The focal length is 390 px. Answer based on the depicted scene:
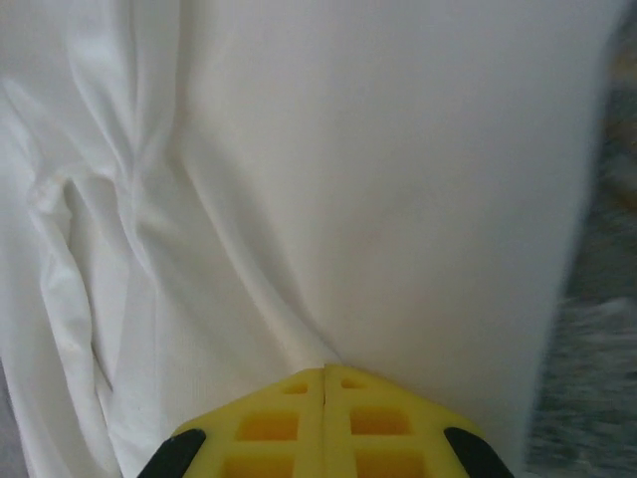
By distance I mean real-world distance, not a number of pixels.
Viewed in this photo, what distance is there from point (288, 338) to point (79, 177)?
0.348 feet

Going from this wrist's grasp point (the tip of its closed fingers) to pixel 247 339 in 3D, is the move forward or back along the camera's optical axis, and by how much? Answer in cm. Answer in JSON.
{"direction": "forward", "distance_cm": 2.0}

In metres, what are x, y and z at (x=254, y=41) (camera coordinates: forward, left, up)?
(0.100, 0.017, 0.051)

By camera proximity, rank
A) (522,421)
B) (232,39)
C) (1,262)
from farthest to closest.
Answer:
(1,262) → (232,39) → (522,421)

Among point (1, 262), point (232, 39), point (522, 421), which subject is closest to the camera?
point (522, 421)

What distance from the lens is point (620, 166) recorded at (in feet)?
0.21

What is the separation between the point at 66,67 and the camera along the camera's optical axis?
14.4 centimetres

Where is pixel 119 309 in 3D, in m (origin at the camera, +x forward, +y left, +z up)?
(0.149, 0.077, -0.027)

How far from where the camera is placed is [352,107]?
0.292ft

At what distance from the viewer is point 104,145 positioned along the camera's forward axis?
0.14 m

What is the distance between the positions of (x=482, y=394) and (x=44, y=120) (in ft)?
0.59

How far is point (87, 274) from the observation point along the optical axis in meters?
0.16

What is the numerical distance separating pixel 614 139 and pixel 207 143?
3.78 inches

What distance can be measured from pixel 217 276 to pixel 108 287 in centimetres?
6.3

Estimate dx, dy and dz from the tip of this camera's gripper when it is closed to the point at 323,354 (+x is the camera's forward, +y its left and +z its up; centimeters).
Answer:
(0.8, 0.0, 0.6)

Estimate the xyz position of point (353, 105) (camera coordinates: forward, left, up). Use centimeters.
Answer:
(8.9, -0.8, 3.1)

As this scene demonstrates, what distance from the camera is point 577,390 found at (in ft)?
0.24

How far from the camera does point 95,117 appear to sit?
0.443ft

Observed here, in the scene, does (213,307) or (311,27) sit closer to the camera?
(311,27)

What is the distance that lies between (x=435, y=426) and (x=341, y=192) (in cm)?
5.4

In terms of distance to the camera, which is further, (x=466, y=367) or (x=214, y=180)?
(x=214, y=180)

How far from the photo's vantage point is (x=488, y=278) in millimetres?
80

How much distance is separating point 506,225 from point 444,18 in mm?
42

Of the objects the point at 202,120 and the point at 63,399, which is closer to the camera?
the point at 202,120

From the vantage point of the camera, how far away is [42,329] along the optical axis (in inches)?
7.16

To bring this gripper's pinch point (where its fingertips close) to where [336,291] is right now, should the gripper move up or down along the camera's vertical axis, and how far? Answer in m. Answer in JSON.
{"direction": "up", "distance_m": 0.022}

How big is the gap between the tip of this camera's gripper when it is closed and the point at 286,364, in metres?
0.02
